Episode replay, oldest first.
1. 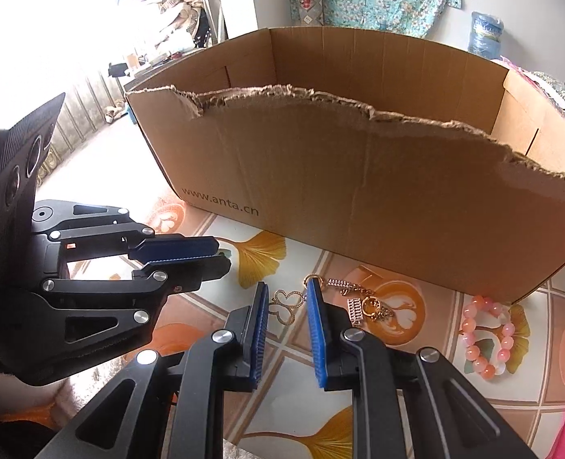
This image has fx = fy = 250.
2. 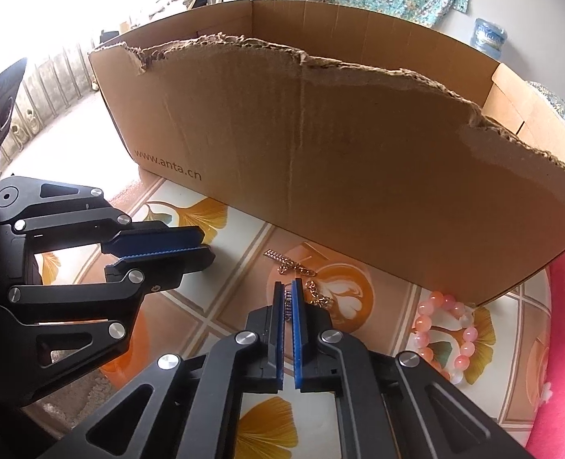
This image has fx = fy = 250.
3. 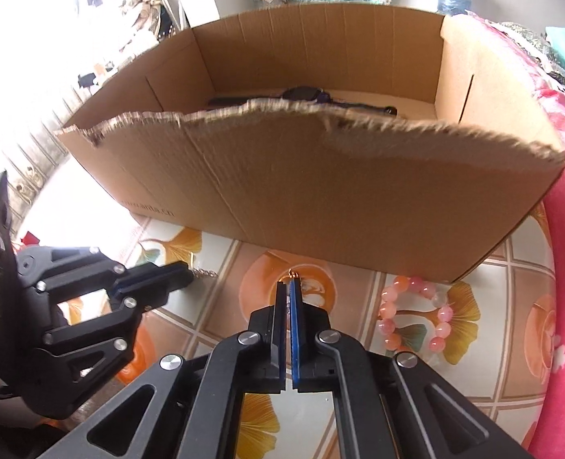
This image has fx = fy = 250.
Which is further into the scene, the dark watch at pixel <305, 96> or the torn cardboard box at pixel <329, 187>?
The dark watch
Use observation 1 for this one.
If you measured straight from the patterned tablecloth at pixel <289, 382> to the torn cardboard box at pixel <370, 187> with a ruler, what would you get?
About 112 millimetres
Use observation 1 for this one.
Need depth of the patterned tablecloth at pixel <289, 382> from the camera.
About 121 millimetres
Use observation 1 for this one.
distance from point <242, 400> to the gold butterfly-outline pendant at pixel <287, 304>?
About 66 millimetres
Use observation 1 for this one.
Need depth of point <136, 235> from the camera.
About 135 millimetres
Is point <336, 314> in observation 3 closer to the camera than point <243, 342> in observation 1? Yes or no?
No
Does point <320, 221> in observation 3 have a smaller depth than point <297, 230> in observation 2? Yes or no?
Yes
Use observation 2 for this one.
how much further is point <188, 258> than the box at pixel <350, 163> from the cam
About 31 millimetres
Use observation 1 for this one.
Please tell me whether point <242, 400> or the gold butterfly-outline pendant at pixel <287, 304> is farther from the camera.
The gold butterfly-outline pendant at pixel <287, 304>
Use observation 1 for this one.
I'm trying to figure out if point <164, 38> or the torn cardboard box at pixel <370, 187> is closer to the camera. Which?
The torn cardboard box at pixel <370, 187>
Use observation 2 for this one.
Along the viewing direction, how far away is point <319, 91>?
About 72 millimetres
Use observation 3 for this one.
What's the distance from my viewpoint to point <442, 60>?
About 169 millimetres
